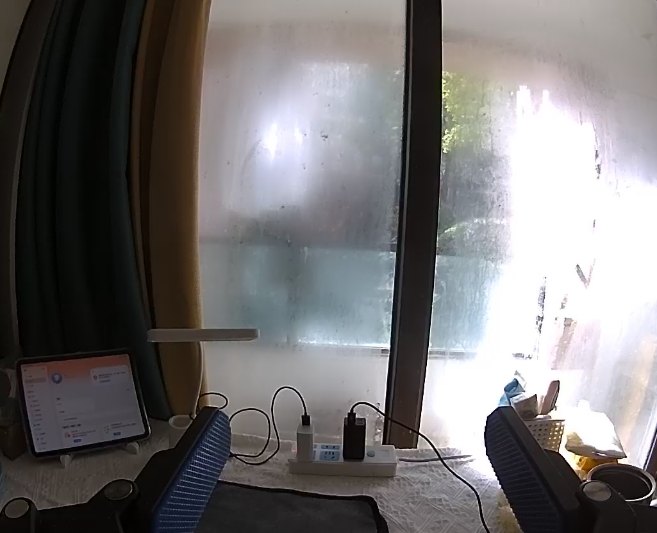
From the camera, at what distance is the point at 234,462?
64.0cm

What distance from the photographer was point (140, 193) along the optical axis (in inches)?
26.25

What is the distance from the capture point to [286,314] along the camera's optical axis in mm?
857

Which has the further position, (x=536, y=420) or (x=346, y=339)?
(x=346, y=339)

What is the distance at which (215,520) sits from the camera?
0.457 meters

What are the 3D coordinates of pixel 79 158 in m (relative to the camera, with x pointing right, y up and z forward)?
(-0.505, 0.229, 0.665)

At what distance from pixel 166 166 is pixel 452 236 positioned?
0.576 metres

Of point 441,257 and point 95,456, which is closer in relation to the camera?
point 95,456

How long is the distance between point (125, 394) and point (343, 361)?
47.4 centimetres

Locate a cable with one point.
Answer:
[486,530]

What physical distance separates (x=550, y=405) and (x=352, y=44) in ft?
2.860

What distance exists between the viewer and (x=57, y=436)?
0.536 metres

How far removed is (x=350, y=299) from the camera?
848 mm

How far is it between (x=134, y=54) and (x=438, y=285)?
771mm

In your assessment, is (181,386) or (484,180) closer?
(181,386)

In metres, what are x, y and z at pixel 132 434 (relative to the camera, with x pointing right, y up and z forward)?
(-0.380, -0.308, 0.635)

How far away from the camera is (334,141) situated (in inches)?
32.62

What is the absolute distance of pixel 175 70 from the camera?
628mm

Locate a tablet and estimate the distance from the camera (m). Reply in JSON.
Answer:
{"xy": [81, 405], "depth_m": 0.592}
